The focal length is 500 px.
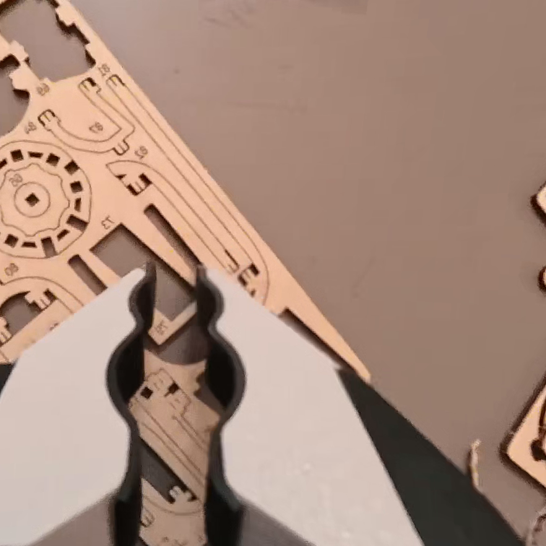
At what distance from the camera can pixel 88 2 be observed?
15.1cm

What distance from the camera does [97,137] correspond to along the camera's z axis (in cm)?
14.7

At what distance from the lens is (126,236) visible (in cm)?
15.1

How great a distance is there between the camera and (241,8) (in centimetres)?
16.8

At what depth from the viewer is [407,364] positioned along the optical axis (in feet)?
0.597

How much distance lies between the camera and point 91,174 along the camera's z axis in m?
0.146

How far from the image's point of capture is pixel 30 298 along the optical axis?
0.448 feet

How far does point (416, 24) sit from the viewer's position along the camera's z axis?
0.190 meters

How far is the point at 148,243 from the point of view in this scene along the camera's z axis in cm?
15.0
